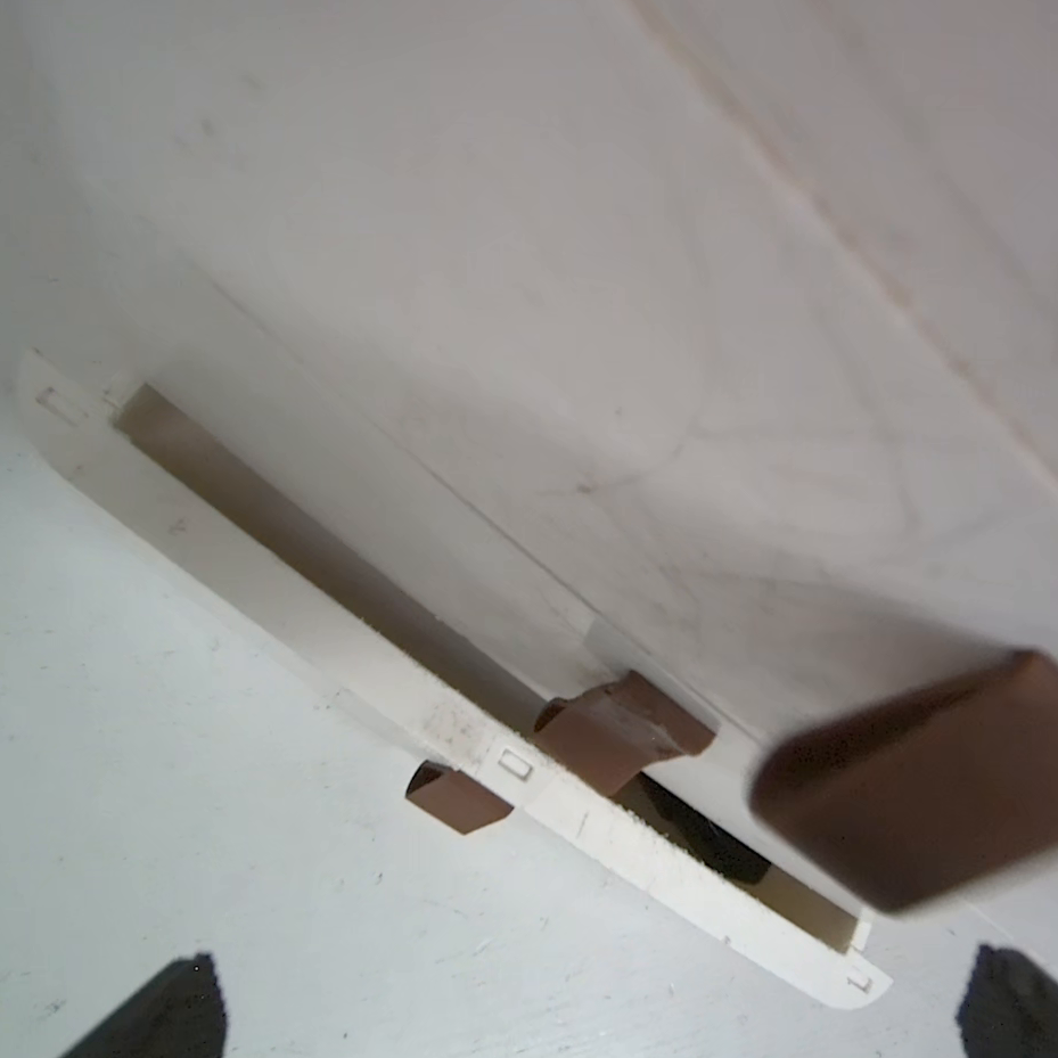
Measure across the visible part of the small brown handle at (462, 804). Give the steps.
Actual size ≈ 2.8 cm
Edges: (413, 774), (493, 823)
Apparent size = √((493 - 413)² + (823 - 774)²) = 94 px
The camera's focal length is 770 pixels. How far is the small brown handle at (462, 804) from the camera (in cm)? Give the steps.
Distance = focal length × actual size / apparent size = 770 × 2.8 / 94 = 22.9 cm
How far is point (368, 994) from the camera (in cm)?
23.6
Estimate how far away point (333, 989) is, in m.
0.23
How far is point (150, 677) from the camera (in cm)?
22.3
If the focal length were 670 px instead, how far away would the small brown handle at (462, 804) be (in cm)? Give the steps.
Distance = focal length × actual size / apparent size = 670 × 2.8 / 94 = 20.0 cm
